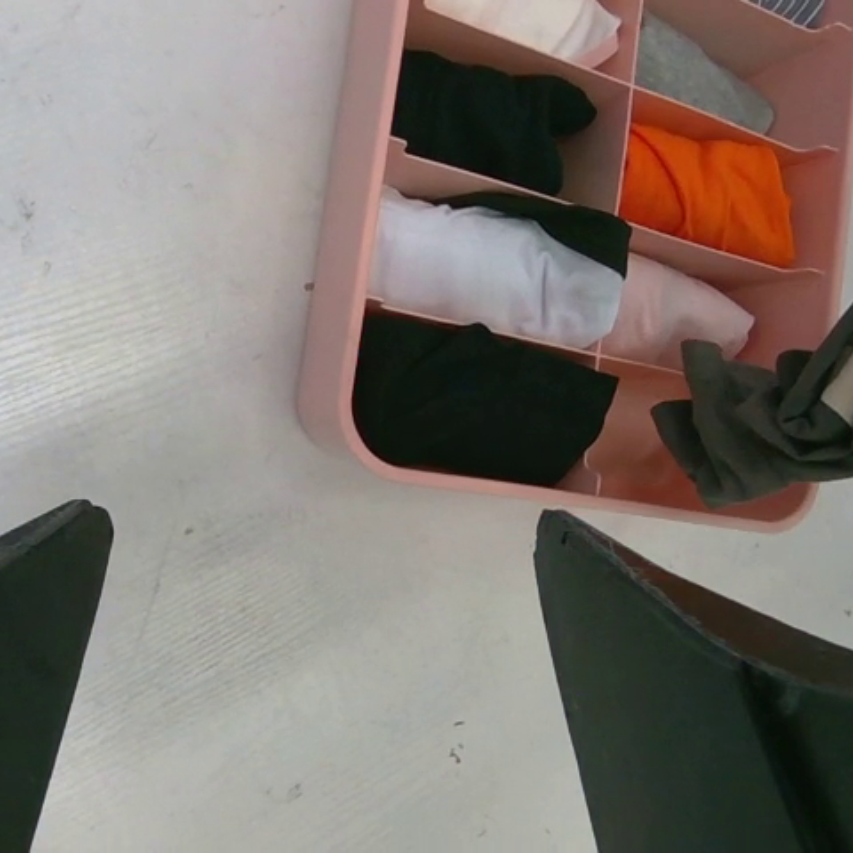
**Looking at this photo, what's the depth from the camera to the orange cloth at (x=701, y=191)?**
I'd estimate 13.2 in.

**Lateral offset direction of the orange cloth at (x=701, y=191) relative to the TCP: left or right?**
It's right for the orange cloth at (x=701, y=191).

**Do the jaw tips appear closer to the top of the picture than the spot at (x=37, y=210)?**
No.

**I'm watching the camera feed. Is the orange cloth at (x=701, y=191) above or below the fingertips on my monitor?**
In the photo, the orange cloth at (x=701, y=191) is above the fingertips.

